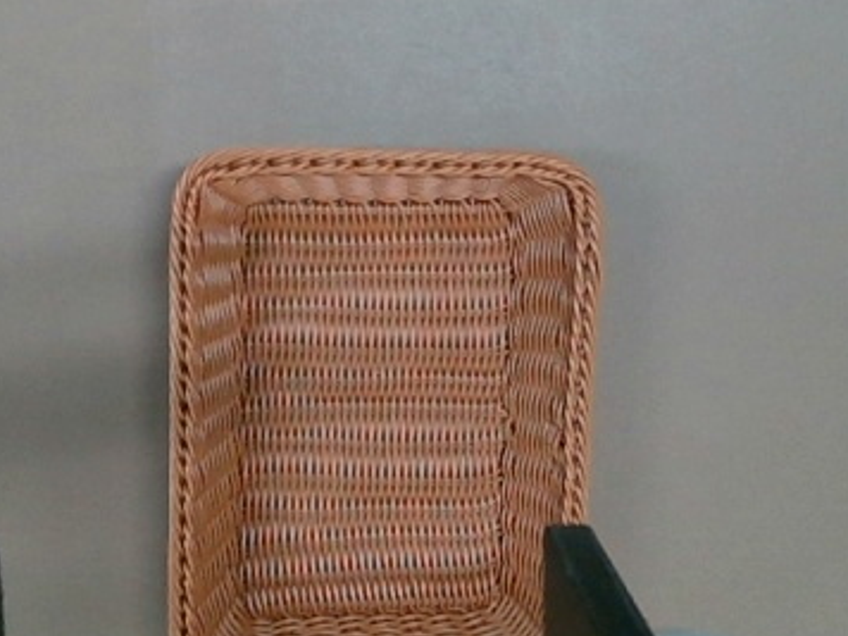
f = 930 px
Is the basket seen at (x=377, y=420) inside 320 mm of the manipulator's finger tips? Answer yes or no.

No

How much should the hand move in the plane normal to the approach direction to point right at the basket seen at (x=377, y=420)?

Right: 42 mm, down: 121 mm

